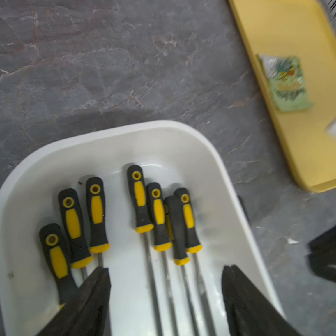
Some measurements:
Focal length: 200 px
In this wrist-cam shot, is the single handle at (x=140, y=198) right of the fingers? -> no
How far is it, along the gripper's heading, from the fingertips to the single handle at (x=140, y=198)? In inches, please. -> Roughly 3.6 in.
